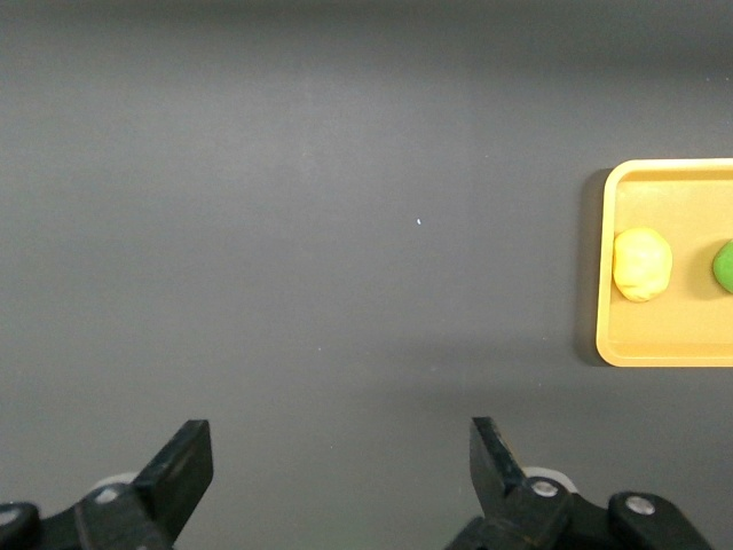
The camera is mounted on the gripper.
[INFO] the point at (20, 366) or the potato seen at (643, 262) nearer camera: the potato seen at (643, 262)
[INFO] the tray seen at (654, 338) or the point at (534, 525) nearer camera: the point at (534, 525)
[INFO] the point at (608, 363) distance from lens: 60.1 cm
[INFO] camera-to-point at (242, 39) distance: 56.7 cm
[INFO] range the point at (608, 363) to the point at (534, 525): 59.1 cm
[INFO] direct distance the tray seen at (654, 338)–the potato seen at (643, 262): 12.7 cm
